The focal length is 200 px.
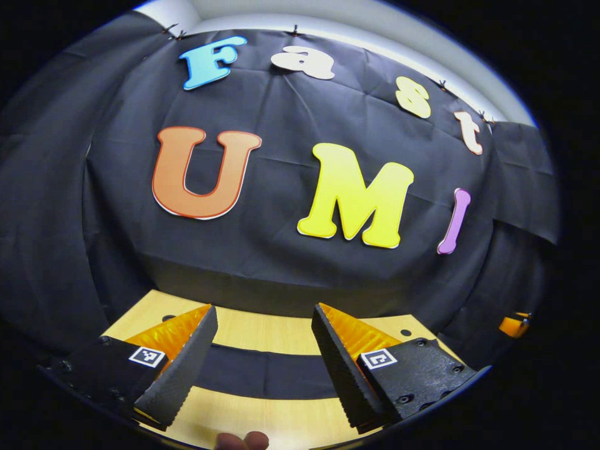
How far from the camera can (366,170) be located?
1.812 feet

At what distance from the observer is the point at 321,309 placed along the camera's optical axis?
131mm

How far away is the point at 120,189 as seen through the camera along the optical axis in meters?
0.41

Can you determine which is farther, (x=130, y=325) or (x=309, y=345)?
(x=309, y=345)

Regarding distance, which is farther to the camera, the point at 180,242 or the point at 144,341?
the point at 180,242

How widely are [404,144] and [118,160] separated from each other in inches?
36.46

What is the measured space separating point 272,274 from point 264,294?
89mm

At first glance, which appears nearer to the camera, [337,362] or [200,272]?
[337,362]

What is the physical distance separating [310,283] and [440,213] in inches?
21.97

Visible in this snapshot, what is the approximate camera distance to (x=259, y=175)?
50.9 centimetres

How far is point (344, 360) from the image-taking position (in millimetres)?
68

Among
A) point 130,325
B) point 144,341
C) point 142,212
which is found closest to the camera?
point 144,341

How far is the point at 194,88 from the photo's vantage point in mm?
439

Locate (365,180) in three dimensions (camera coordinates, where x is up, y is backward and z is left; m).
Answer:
(0.146, -0.556, -0.197)

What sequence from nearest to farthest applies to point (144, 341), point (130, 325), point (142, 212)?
1. point (144, 341)
2. point (130, 325)
3. point (142, 212)

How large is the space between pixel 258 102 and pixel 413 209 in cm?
61.8

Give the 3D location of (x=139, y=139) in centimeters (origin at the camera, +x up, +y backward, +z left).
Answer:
(31.1, -41.4, 48.3)

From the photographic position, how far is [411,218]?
0.60 metres

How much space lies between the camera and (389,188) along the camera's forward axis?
22.49 inches

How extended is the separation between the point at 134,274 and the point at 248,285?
0.43 m

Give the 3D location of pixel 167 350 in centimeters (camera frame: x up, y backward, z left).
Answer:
(-7.0, -6.2, 6.1)

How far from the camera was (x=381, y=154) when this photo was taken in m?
0.56

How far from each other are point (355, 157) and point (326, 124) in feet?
0.46
